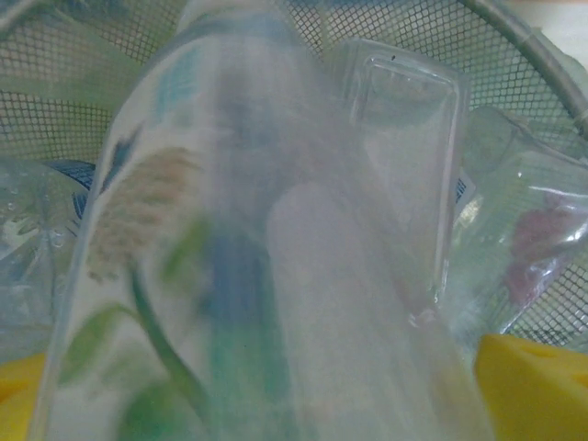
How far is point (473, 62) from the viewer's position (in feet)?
0.549

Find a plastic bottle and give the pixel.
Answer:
[239,230]

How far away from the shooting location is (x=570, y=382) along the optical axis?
66 millimetres

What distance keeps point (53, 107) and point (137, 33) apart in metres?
0.054

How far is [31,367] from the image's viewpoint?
7.4cm

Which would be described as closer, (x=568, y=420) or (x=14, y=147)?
(x=568, y=420)

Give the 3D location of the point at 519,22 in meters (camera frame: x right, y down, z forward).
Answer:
(0.097, -0.085, 0.154)

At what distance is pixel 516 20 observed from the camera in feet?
0.507

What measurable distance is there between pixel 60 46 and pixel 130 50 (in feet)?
0.111

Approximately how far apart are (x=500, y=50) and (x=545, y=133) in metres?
0.042

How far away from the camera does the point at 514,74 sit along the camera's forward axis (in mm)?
159

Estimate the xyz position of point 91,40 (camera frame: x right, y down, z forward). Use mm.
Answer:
(-94, -82, 165)

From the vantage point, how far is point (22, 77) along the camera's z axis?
0.483ft

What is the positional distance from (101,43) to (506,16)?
0.604 feet

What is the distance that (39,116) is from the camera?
159 millimetres

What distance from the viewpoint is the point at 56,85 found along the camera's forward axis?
16.1 centimetres

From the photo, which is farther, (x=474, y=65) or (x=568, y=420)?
(x=474, y=65)

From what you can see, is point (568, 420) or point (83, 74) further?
point (83, 74)
